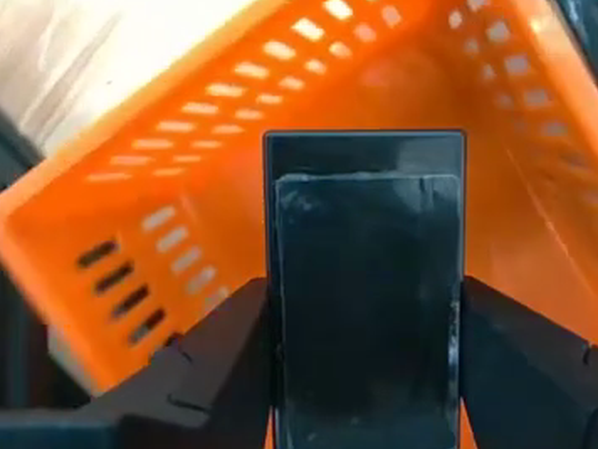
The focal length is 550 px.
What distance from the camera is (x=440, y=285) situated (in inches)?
3.63

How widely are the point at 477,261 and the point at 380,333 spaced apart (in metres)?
0.07

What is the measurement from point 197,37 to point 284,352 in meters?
0.10

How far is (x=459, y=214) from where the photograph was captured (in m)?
0.09

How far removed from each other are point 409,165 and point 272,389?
45 mm

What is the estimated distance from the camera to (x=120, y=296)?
0.13 metres

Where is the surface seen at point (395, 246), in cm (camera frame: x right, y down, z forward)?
(1.6, 0.4, 9.1)

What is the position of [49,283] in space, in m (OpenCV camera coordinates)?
(-0.055, 0.013, 0.121)

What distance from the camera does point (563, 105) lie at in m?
0.09

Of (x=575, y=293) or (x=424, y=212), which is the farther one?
(x=575, y=293)

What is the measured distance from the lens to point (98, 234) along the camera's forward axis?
0.447 ft

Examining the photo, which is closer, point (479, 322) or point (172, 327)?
point (479, 322)

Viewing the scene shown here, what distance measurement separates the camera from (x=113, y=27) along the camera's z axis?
0.16 m

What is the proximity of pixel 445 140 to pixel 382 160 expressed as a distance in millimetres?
12

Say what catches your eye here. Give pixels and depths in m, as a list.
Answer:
- orange tray (195, 147): 0.141 m
- small black block (361, 298): 0.092 m

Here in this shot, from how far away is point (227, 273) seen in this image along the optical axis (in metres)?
0.17

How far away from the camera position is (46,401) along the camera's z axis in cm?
12.8

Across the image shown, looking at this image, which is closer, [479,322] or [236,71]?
[479,322]
